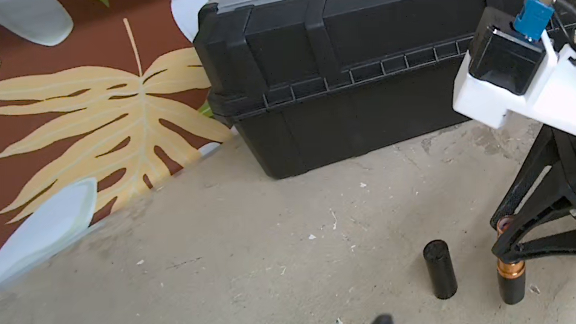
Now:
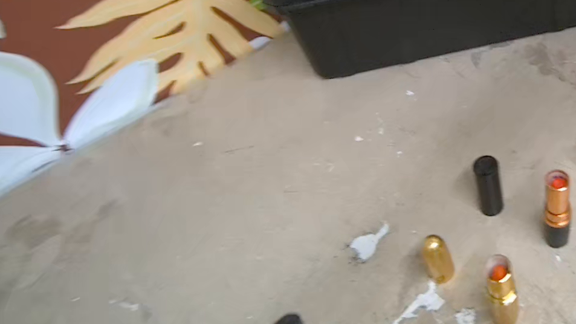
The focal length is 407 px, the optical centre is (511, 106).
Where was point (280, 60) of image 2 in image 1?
[229, 165]
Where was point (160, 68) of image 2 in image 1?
[100, 186]
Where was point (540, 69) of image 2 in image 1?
[486, 149]
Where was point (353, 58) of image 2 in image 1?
[305, 157]
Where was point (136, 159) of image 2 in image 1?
[70, 287]
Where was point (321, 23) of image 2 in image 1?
[272, 127]
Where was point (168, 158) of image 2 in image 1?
[108, 281]
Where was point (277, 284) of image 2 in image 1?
out of view
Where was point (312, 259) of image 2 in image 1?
out of view
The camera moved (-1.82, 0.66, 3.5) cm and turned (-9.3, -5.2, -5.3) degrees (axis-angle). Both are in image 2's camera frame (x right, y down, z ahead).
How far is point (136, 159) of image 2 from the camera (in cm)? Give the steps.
Match in image 1: (70, 287)
Lens distortion: small, but non-square pixels can throw off triangulation
Depth ≈ 39.8 cm
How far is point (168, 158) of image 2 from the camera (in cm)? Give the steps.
Match in image 1: (108, 281)
Lens distortion: small, but non-square pixels can throw off triangulation
Depth ≈ 39.4 cm
